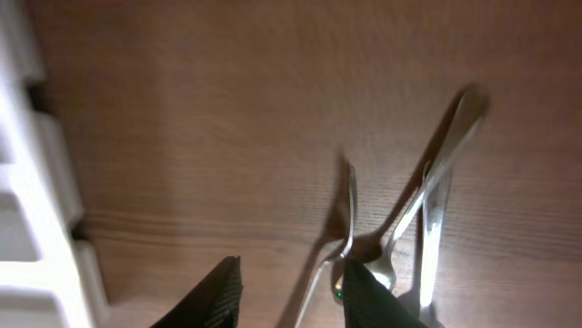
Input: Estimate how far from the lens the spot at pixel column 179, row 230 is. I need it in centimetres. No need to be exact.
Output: 23 centimetres.
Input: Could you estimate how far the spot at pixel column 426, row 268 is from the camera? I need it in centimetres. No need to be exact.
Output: 23 centimetres.
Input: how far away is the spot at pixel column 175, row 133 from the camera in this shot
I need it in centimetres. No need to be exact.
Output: 20 centimetres.
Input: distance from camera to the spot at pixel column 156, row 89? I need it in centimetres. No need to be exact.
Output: 19 centimetres.
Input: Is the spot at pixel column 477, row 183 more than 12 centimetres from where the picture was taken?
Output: Yes.
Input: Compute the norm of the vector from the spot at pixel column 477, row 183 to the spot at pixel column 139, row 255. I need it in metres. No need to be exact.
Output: 0.26 metres.
